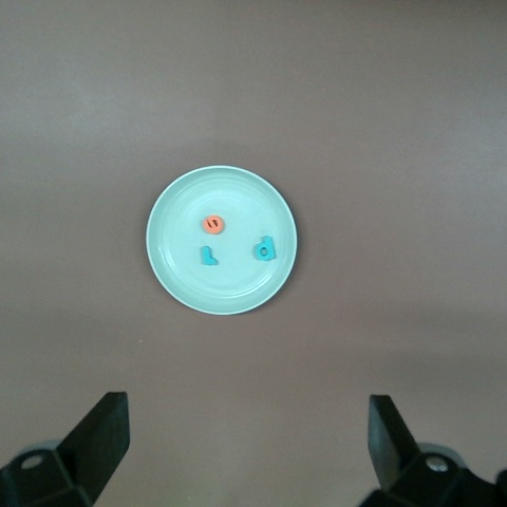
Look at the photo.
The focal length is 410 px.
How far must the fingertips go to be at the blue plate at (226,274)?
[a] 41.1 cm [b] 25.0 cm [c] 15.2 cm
[a] 41.1 cm
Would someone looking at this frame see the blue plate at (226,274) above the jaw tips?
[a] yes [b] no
[a] yes
